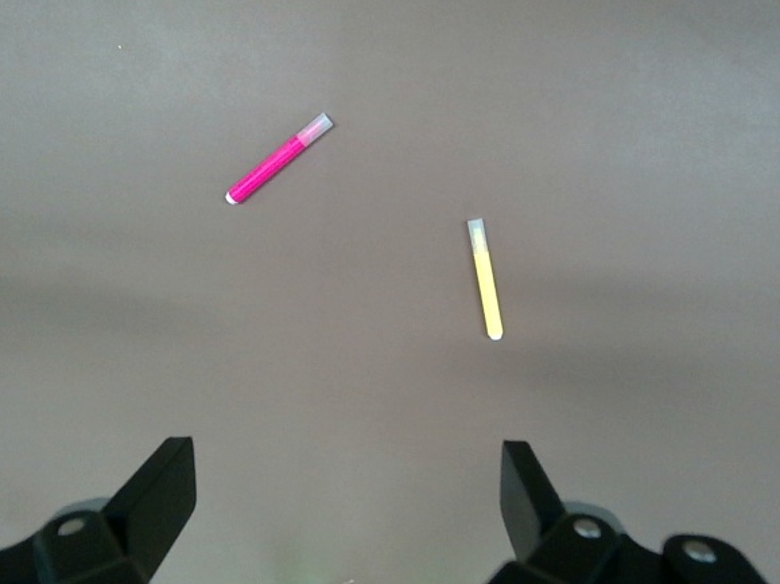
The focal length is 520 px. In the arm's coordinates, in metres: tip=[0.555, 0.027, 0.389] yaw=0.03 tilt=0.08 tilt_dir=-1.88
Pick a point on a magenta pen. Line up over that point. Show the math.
Magenta pen: at (279, 160)
Where the gripper would land: (384, 247)
Offset right in the image ≈ -0.104 m
Offset up in the image ≈ 0.093 m
Image right, in the arm's axes = (cos(yaw), sin(yaw)) = (cos(0.03), sin(0.03)) = (1.000, 0.030)
Image up, in the arm's axes = (-sin(yaw), cos(yaw)) = (-0.030, 1.000)
Move = offset right × image right + offset up × image up = -0.104 × (1.000, 0.030) + 0.093 × (-0.030, 1.000) = (-0.107, 0.090) m
Target = tip + move = (0.555, 0.027) + (-0.107, 0.090) = (0.448, 0.117) m
Distance to move = √((-0.107)² + 0.090²) = 0.140 m
Lined up before the move (within 0.02 m)? 0.140 ≥ 0.02, so no
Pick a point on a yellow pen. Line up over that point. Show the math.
Yellow pen: at (486, 279)
Where the gripper would land: (384, 247)
Offset right in the image ≈ 0.107 m
Offset up in the image ≈ -0.034 m
Image right, in the arm's axes = (cos(yaw), sin(yaw)) = (cos(0.03), sin(0.03)) = (1.000, 0.030)
Image up, in the arm's axes = (-sin(yaw), cos(yaw)) = (-0.030, 1.000)
Move = offset right × image right + offset up × image up = 0.107 × (1.000, 0.030) + (-0.034) × (-0.030, 1.000) = (0.108, -0.031) m
Target = tip + move = (0.555, 0.027) + (0.108, -0.031) = (0.663, -0.004) m
Distance to move = √(0.108² + (-0.031)²) = 0.112 m
Lined up before the move (within 0.02 m)? 0.112 ≥ 0.02, so no
